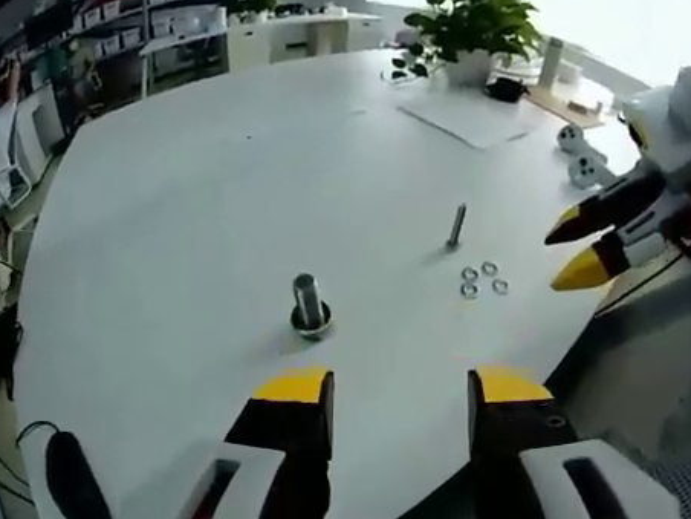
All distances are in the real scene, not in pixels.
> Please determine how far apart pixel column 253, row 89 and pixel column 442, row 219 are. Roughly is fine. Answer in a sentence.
Measured in 3D, the distance from pixel column 253, row 89 to pixel column 442, row 219 is 27in.
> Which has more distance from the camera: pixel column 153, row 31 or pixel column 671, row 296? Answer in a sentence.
Of pixel column 671, row 296 and pixel column 153, row 31, the one farther from the camera is pixel column 153, row 31.
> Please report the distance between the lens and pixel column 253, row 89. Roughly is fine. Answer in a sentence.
From where the picture was taken, pixel column 253, row 89 is about 31in away.
